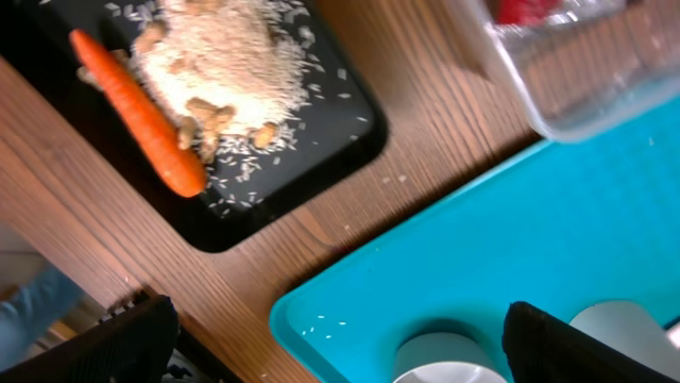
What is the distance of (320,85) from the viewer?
0.255 m

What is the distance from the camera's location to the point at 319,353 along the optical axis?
0.374 meters

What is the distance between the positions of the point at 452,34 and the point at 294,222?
0.639 feet

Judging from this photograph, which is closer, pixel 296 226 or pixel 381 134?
pixel 381 134

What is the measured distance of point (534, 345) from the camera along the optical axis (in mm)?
81

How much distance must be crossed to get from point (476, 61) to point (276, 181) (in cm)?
17.8

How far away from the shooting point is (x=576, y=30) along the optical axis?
230mm

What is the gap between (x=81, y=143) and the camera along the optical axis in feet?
0.949

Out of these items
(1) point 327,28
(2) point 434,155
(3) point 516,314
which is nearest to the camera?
(3) point 516,314

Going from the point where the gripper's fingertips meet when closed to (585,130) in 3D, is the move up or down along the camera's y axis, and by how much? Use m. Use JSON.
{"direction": "up", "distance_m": 0.063}

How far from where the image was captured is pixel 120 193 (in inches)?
12.14

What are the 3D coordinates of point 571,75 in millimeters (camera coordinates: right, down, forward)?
(162, -83, 242)

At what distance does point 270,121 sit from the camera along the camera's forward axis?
0.870 ft

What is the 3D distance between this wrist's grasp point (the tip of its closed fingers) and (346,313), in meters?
0.269

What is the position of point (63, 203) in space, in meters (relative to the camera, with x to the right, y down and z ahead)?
(-0.258, 0.010, 0.317)

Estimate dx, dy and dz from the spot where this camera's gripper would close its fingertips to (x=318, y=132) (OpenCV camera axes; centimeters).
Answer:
(-1.7, -8.0, 17.5)

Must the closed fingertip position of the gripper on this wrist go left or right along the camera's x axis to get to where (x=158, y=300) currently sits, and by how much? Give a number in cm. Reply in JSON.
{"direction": "left", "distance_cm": 4.6}

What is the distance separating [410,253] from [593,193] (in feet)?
0.510

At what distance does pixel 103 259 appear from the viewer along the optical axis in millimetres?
342

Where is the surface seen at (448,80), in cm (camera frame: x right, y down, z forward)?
(7.8, -8.1, 24.9)

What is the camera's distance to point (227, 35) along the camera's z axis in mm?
236

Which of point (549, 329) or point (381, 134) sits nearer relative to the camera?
point (549, 329)

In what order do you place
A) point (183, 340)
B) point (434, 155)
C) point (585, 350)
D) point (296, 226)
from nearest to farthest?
point (585, 350), point (434, 155), point (296, 226), point (183, 340)

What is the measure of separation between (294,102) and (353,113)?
0.147 ft

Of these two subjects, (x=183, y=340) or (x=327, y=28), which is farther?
(x=183, y=340)

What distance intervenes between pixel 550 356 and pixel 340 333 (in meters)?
0.310

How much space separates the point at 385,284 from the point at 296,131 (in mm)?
167
